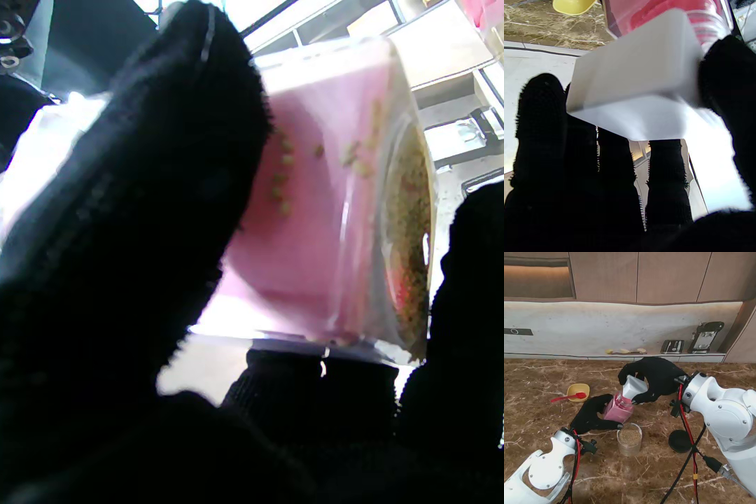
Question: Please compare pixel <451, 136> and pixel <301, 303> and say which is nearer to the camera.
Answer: pixel <301, 303>

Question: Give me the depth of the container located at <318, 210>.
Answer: approx. 3.0 in

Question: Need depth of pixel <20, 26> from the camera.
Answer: approx. 8.0 in

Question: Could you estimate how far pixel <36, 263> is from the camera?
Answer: approx. 2.2 in

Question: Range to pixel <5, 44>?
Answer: approx. 8.5 in

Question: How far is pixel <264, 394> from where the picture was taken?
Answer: approx. 4.6 in

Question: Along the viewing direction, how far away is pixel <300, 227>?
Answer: approx. 3.1 in

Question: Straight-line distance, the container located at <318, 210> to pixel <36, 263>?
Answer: approx. 1.9 in

